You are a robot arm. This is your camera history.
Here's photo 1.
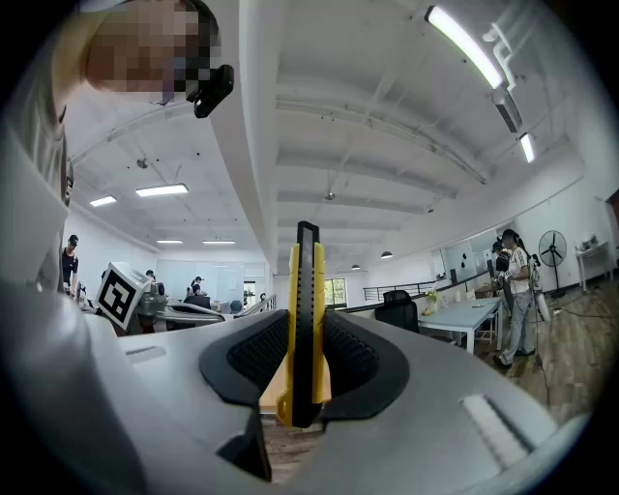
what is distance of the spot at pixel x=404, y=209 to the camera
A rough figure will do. Estimated at 4.7 meters.
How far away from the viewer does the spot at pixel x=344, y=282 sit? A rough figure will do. That's 7.1 meters.
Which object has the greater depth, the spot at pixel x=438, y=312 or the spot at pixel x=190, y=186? The spot at pixel x=190, y=186 sits farther back.
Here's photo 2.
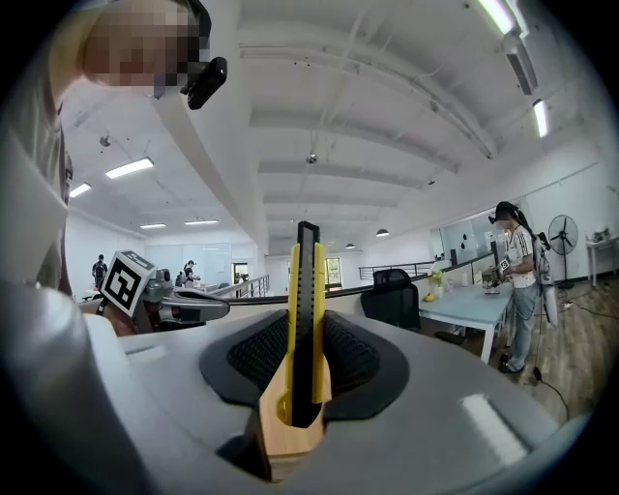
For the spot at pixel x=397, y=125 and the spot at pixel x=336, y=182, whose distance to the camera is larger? That would be the spot at pixel x=336, y=182.
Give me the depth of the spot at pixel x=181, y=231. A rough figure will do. 4.8 meters.
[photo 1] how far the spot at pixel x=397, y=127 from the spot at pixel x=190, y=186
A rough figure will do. approx 4.6 meters
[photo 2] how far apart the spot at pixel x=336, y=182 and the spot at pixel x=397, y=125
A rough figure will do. It comes to 2.4 meters.
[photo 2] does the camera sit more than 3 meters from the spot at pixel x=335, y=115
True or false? False.
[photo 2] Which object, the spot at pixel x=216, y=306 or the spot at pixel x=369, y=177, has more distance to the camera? the spot at pixel x=369, y=177
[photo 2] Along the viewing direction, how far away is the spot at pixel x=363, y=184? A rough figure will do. Maybe 4.4 meters.
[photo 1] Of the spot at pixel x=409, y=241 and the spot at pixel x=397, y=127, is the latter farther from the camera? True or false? False.
